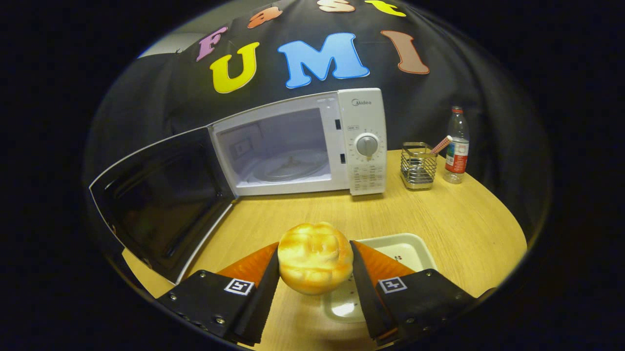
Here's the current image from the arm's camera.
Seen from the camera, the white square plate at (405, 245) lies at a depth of 0.190 meters.
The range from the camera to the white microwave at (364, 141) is 0.260 meters.
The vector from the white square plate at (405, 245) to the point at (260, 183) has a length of 0.343 meters.
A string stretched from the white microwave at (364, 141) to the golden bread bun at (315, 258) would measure 0.228 meters.
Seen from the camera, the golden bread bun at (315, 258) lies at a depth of 0.104 meters.
